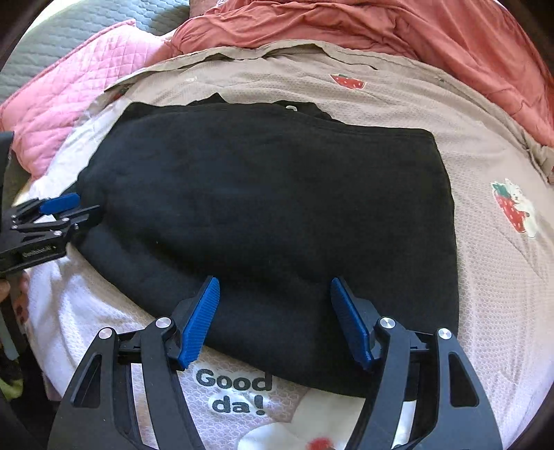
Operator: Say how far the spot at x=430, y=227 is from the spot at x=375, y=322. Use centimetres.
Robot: 8.5 cm
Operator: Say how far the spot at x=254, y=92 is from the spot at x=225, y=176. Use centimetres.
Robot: 18.5 cm
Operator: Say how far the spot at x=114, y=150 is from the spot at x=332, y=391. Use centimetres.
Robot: 30.2 cm
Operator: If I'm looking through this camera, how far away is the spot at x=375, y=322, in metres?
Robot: 0.072 m
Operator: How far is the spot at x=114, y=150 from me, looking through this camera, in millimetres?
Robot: 188 mm
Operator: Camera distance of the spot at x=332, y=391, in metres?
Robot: 0.083 m
